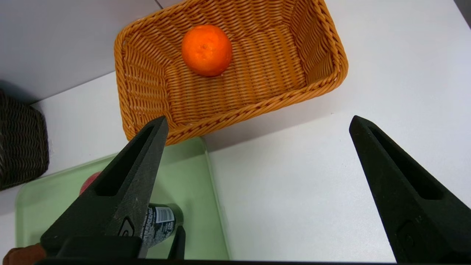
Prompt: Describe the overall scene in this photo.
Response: A gripper with two black fingers is held over a white surface. Near the top is a brown wicker basket with a round orange fruit inside, and a pale green tray with a few items on it sits at the lower left. Part of a dark basket shows at the left edge.

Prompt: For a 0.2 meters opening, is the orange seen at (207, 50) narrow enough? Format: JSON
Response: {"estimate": true}

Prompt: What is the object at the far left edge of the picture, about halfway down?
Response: It is a dark woven basket, only partly in view.

